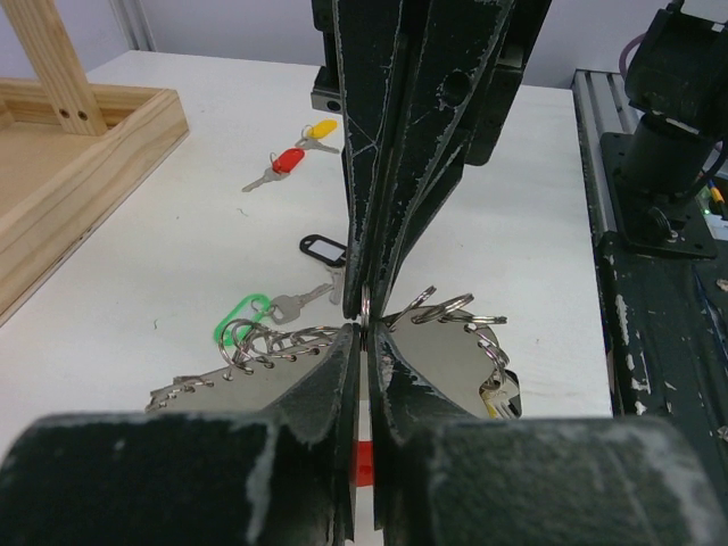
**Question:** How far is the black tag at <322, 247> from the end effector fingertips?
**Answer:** I'd put it at 22.3 cm.

